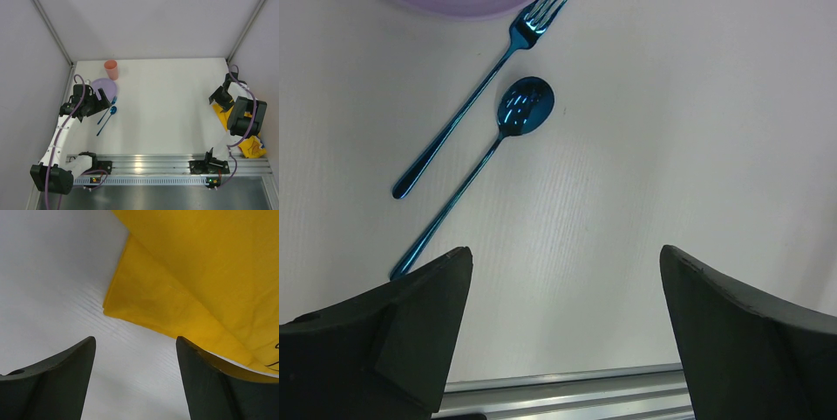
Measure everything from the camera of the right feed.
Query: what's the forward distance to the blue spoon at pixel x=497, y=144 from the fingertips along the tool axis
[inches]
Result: Still 5.8 in.
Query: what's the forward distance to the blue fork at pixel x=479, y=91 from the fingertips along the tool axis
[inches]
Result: Still 6.6 in.
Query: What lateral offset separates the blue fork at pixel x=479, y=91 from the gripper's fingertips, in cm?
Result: 7.0 cm left to line up with the blue fork at pixel x=479, y=91.
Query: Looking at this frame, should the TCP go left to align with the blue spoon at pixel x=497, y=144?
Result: yes
